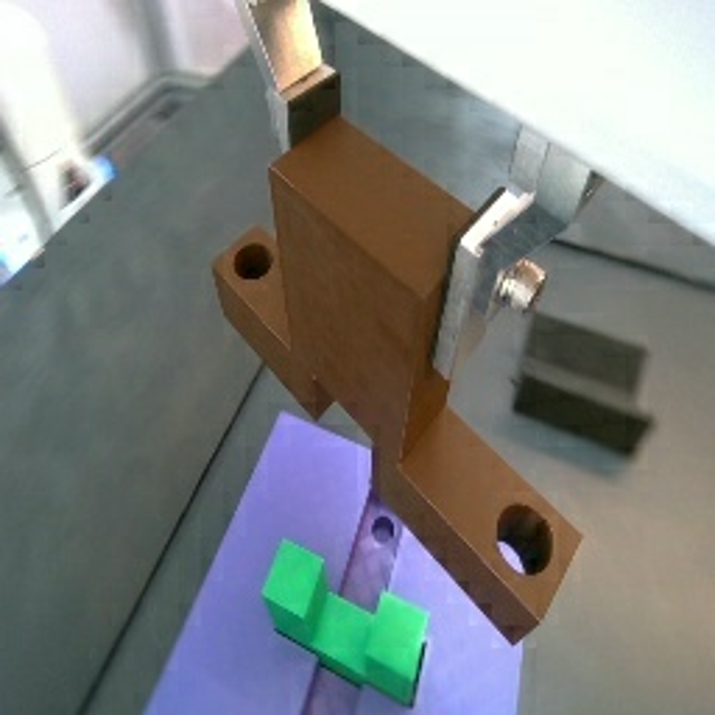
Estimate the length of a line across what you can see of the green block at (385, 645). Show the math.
True span ~ 3.1 cm
Endpoints: (367, 642), (419, 652)
Apparent span = sqrt((419 - 367)**2 + (652 - 642)**2) = 53 px
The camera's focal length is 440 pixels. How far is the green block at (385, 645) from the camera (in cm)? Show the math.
Distance = focal length * true span / apparent span = 440 * 3.1 / 53 = 25.7 cm
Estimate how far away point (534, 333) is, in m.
0.48
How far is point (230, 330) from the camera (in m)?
0.48
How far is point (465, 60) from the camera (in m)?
0.07
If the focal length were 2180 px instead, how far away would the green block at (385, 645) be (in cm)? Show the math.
Distance = focal length * true span / apparent span = 2180 * 3.1 / 53 = 127.5 cm
